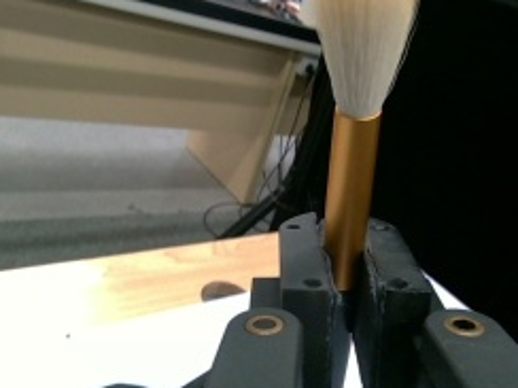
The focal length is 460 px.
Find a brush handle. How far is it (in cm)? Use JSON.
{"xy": [355, 132], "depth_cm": 8.4}
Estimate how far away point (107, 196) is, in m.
1.749
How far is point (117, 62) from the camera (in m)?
1.378
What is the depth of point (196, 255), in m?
0.473
